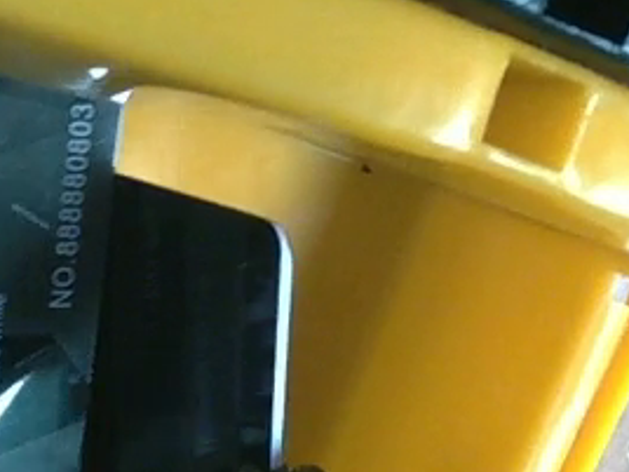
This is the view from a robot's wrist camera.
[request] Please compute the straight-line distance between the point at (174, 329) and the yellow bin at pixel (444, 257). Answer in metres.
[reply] 0.041 m.
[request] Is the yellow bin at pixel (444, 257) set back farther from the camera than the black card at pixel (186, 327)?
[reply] Yes.
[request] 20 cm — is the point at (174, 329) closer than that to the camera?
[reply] Yes.
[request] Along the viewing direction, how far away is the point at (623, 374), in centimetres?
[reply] 11.2 cm.
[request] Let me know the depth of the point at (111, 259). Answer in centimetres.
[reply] 11.5 cm.
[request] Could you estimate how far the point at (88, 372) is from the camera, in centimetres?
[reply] 11.5 cm.
